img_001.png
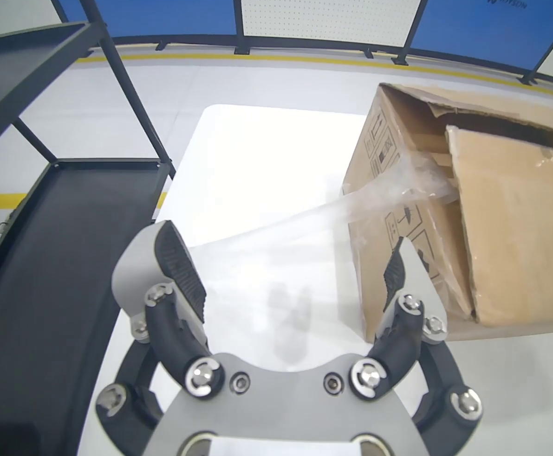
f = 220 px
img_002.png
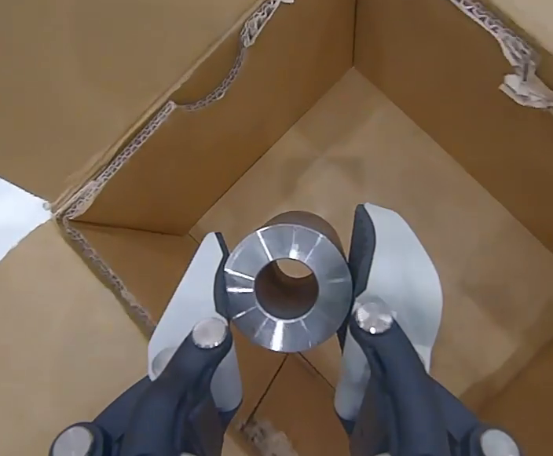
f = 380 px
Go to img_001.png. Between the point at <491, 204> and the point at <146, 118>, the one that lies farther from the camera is the point at <146, 118>.
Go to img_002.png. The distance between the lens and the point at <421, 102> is 11 inches.
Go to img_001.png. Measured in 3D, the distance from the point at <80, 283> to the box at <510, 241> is 27 inches.
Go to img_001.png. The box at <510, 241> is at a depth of 5 inches.
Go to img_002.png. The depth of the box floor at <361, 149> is 13 inches.
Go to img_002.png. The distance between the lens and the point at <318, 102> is 14 inches.
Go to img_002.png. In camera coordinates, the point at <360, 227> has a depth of 5 inches.
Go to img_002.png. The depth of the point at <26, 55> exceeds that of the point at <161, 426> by 4 inches.
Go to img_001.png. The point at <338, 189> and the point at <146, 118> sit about 20 inches from each other.
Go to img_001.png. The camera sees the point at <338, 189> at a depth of 14 inches.
